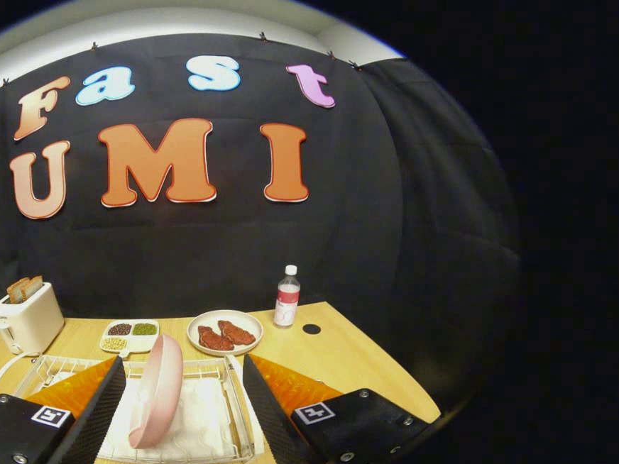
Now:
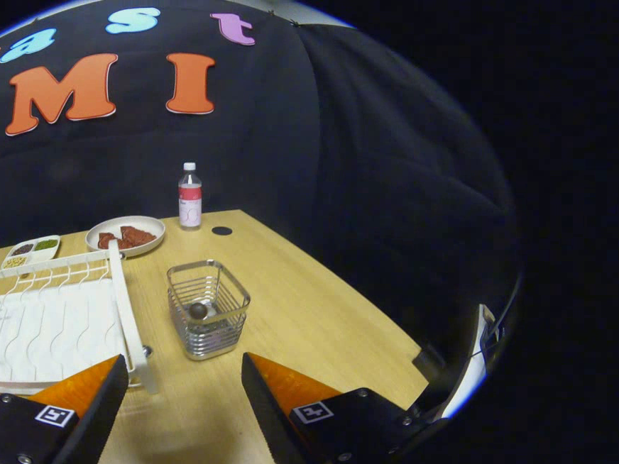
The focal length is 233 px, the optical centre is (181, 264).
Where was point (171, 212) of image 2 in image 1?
[265, 306]
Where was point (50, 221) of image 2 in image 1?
[145, 300]
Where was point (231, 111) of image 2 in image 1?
[321, 193]
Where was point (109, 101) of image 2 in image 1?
[209, 183]
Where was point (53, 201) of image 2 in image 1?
[150, 282]
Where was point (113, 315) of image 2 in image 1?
[220, 414]
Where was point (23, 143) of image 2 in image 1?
[120, 217]
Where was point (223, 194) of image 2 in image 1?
[313, 288]
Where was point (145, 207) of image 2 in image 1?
[240, 299]
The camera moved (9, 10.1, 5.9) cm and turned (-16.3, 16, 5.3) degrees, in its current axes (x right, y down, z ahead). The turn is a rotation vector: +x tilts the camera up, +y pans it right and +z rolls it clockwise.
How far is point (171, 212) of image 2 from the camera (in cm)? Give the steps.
In image 1: (265, 306)
Lens distortion: too large to triangulate
Estimated depth ~ 72.5 cm
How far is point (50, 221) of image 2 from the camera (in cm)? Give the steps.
In image 1: (145, 300)
Lens distortion: too large to triangulate
Estimated depth ~ 63.3 cm
